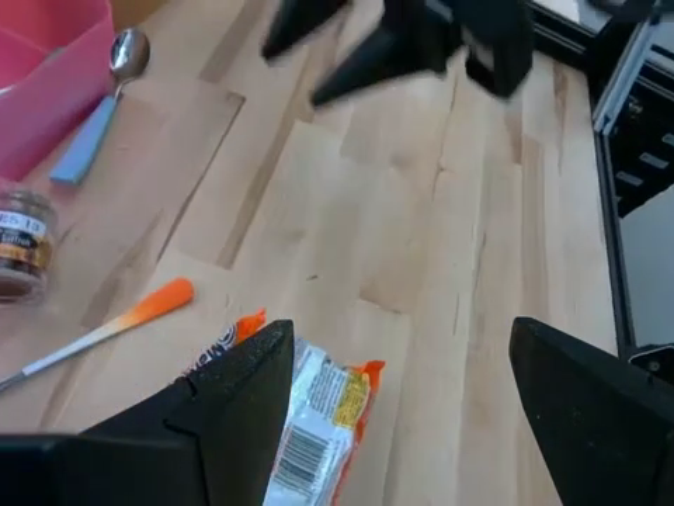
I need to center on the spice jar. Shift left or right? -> left
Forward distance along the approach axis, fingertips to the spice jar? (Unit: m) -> 0.117 m
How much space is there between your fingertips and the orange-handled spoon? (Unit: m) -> 0.215 m
